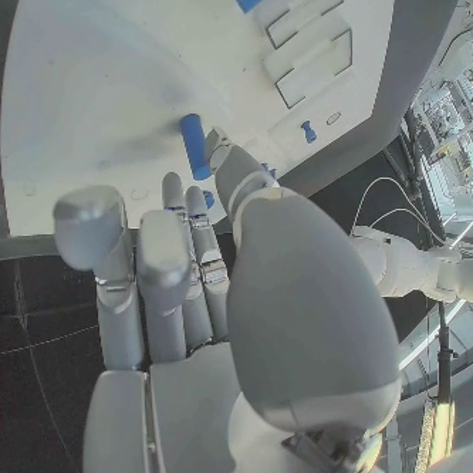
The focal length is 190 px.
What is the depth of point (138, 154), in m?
0.15
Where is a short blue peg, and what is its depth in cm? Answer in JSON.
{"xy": [193, 147], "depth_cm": 12.8}
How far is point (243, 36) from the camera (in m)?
0.10
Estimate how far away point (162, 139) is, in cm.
15.5
